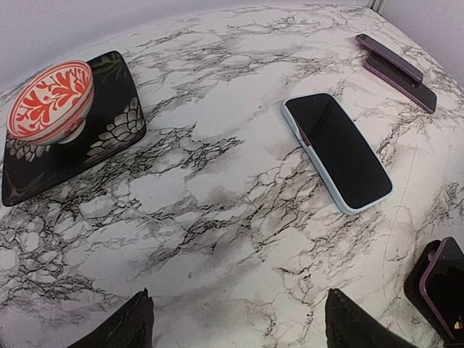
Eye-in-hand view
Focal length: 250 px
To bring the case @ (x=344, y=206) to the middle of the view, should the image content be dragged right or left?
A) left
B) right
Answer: A
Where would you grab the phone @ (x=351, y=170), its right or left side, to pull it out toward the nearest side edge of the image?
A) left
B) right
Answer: B
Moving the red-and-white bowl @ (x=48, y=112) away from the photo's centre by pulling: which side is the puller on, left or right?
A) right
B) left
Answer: B
